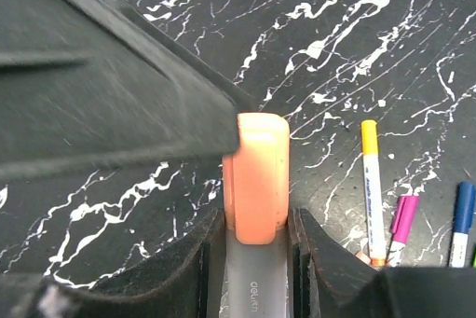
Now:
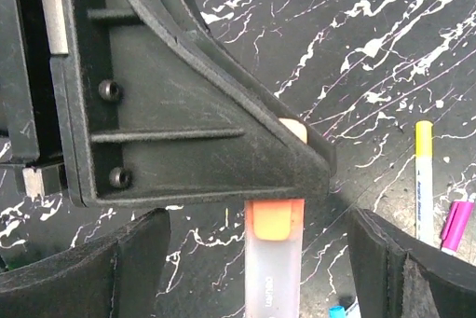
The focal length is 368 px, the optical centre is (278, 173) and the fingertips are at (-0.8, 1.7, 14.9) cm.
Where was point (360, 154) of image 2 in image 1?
[310, 154]
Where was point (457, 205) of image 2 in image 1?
[404, 199]
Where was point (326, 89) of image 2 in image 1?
[272, 90]
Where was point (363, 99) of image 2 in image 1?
[309, 100]
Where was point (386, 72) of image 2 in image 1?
[329, 73]
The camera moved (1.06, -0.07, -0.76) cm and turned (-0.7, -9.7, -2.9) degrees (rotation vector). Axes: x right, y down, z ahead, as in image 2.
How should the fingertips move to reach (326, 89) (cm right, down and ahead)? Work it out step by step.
Same point in image 1: (272, 90)
Lens distortion: small
Without the rotation = (272, 90) rotated by (0.7, 9.7, 2.9) degrees = (339, 86)
Shift in x = 339 - 326 = 13 px
Pixels from centre = 339 - 278 = 61 px
Depth = (focal length × move right - pixels from centre × move ahead) / shift = (368 × 1.06 - 61 × (-0.76)) / 13 = (390.08 - (-46.36)) / 13 = 436.44 / 13 = 33.6 cm
Right of the camera = (x - centre x) × depth / focal length = (326 - 278) × 33.6 / 368 = 4.4 cm
Down from the camera = (y - centre y) × depth / focal length = (89 - 173) × 33.6 / 368 = -7.7 cm
Offset = (right, down, depth) - fingertips = (4.4, -7.7, 33.6) - (-0.8, 1.7, 14.9) = (5.2, -9.4, 18.7) cm
Between the fingers? no
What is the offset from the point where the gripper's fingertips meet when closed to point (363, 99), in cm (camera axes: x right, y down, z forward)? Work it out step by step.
Same point in image 1: (309, 100)
Lens distortion: small
Without the rotation = (309, 100) rotated by (0.7, 9.7, 2.9) degrees = (377, 96)
Shift in x = 377 - 363 = 14 px
Pixels from centre = 377 - 278 = 99 px
Depth = (focal length × move right - pixels from centre × move ahead) / shift = (368 × 1.06 - 99 × (-0.76)) / 14 = (390.08 - (-75.24)) / 14 = 465.32 / 14 = 33.2 cm
Right of the camera = (x - centre x) × depth / focal length = (363 - 278) × 33.2 / 368 = 7.7 cm
Down from the camera = (y - centre y) × depth / focal length = (99 - 173) × 33.2 / 368 = -6.7 cm
Offset = (right, down, depth) - fingertips = (7.7, -6.7, 33.2) - (-0.8, 1.7, 14.9) = (8.5, -8.4, 18.3) cm
Between the fingers? no
